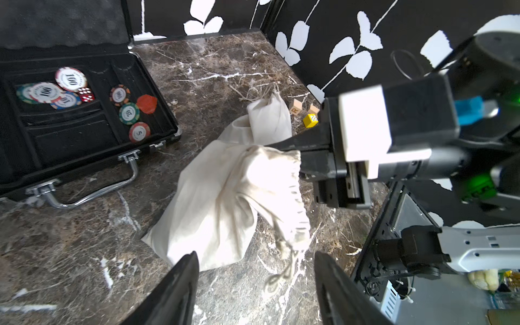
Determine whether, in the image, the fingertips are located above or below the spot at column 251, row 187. The fingertips appear below the spot at column 251, row 187 in the image.
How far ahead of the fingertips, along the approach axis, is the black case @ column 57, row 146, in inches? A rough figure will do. About 8 inches, forward only.
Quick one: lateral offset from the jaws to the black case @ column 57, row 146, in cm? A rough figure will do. From here, 31 centimeters to the left.
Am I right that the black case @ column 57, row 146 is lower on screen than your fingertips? No.
